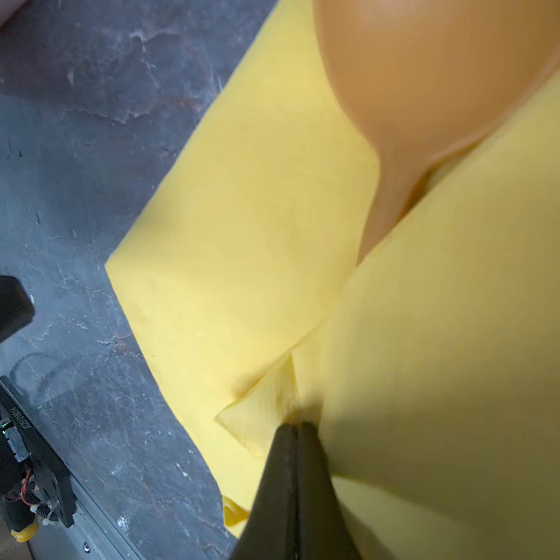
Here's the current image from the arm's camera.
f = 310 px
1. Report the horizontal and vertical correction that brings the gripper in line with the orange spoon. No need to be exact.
right by 2 centimeters, up by 10 centimeters
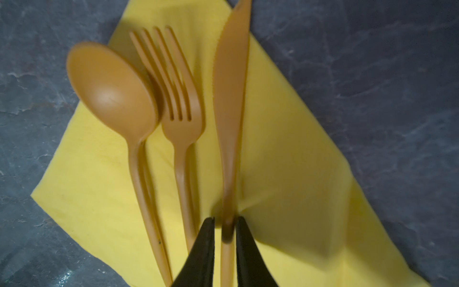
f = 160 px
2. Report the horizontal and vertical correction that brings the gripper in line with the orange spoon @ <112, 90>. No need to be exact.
left by 5 centimeters, up by 7 centimeters
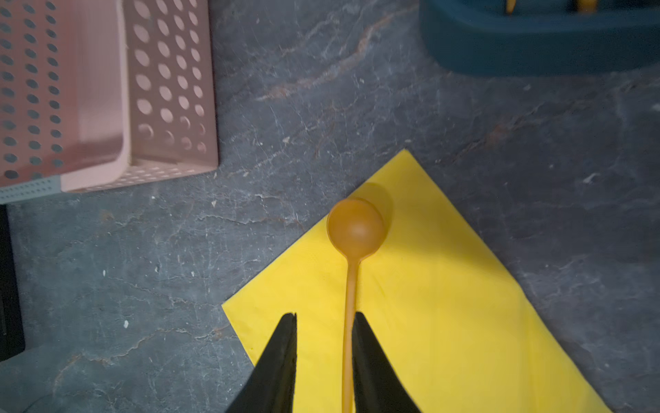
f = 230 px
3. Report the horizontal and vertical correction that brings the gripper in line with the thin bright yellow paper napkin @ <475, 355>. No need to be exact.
right by 10 centimeters, down by 7 centimeters
